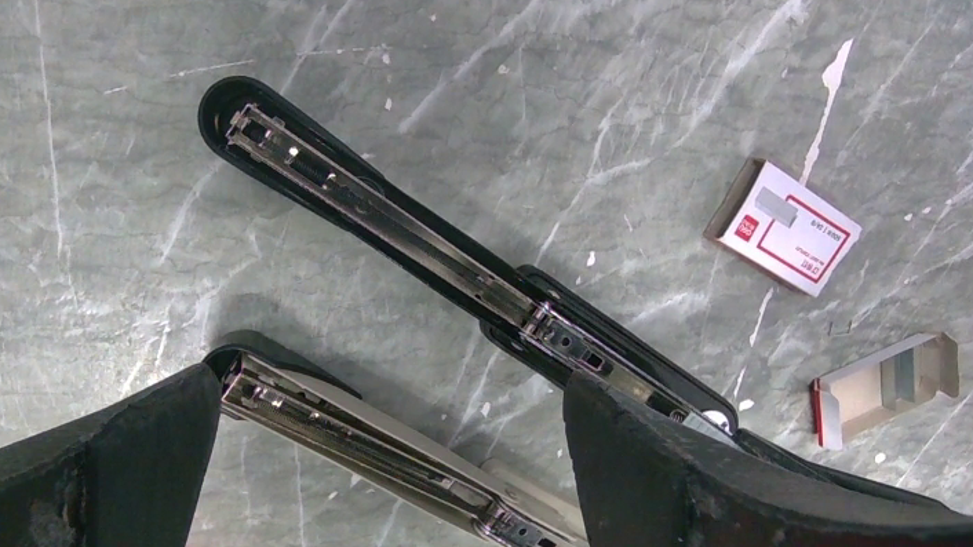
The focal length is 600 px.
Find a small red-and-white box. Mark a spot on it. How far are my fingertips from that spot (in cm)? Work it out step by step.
Where the fingertips would meet: pixel (388, 375), depth: about 14.9 cm
Small red-and-white box: pixel (777, 225), depth: about 26.5 cm
Forward = object depth - fingertip depth = 26.5 - 14.9 = 11.6 cm
Right of the fingertips: about 17.0 cm
Down from the fingertips: about -5.3 cm
Total distance = sqrt(forward^2 + right^2 + down^2) = sqrt(11.6^2 + 17.0^2 + (-5.3)^2) = 21.3 cm
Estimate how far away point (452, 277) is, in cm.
22.6
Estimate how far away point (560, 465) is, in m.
0.295
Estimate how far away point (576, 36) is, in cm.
23.0
